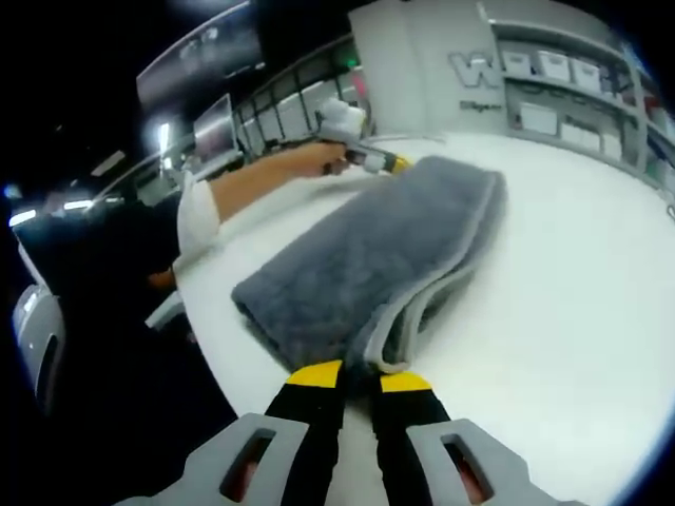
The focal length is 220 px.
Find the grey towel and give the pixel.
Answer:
[364,268]

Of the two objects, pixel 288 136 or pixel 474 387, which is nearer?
pixel 474 387

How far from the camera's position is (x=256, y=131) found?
15.757 ft

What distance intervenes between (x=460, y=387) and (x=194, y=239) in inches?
15.21

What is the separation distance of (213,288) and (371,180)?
353mm

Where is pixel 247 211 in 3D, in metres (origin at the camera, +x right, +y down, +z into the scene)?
(-0.244, -0.122, 0.483)

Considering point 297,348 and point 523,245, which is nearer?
point 297,348

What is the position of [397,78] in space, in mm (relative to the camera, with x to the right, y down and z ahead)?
(615, -2405, 2135)

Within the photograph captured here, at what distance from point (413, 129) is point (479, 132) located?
885 mm

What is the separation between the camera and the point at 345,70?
9.554ft

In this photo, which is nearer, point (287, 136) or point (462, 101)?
point (462, 101)

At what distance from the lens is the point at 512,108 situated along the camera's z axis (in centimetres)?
149.8

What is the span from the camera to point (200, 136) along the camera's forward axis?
0.702 meters

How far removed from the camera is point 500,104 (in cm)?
167.2

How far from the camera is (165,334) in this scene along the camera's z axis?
350mm

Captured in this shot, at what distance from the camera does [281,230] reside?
33.9 centimetres

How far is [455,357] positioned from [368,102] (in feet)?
10.987

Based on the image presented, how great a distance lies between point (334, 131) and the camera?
31.7 centimetres
